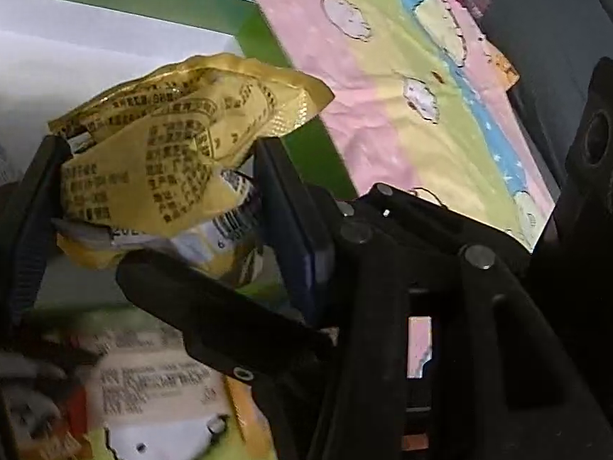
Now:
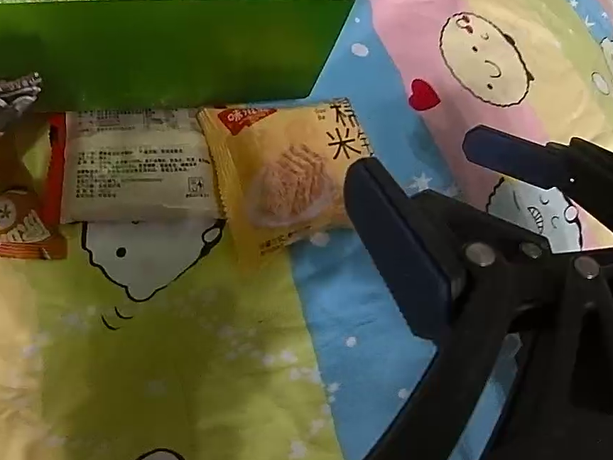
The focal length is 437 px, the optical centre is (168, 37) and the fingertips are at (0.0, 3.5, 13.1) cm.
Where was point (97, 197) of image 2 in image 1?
[124, 412]
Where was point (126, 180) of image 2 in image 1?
[151, 396]
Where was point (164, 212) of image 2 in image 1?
[183, 416]
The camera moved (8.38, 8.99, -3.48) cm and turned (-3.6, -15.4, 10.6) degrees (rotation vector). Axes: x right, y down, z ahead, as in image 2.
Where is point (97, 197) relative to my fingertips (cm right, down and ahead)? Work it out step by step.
Same point in image 1: (124, 412)
Lens distortion: large, but it has little effect on this depth
Corrected for the turn = (124, 412) rotated by (3.6, 15.4, -10.6) degrees = (307, 368)
Shift in x = 307 - 97 = 210 px
Pixels from centre = 307 - 168 = 139 px
Depth = (focal length * move right - pixels from centre * move ahead) / shift = (437 * 8.38 - 139 * (-3.48)) / 210 = (3662.06 - (-483.72)) / 210 = 4145.78 / 210 = 19.7 cm
Right of the camera ~ -3.4 cm
Down from the camera ~ 7.6 cm
From the fingertips = (right, down, depth) - fingertips = (-3.4, 7.6, 19.7) - (0.0, 3.5, 13.1) = (-3.4, 4.1, 6.6) cm
Would closing now pinch that exact spot? no
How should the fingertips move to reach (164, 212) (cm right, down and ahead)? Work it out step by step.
Same point in image 1: (183, 416)
Lens distortion: too large to triangulate
Estimated depth ~ 18.8 cm
Right of the camera ~ -0.2 cm
Down from the camera ~ 8.0 cm
From the fingertips = (right, down, depth) - fingertips = (-0.2, 8.0, 18.8) - (0.0, 3.5, 13.1) = (-0.2, 4.5, 5.7) cm
Would closing now pinch that exact spot? no
